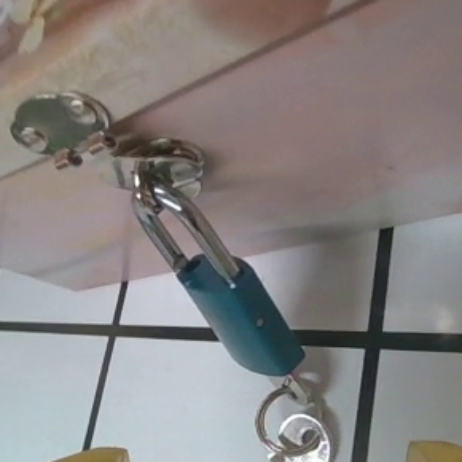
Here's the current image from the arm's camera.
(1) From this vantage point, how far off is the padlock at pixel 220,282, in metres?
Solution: 0.12 m
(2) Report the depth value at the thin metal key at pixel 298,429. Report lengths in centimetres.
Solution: 15 cm
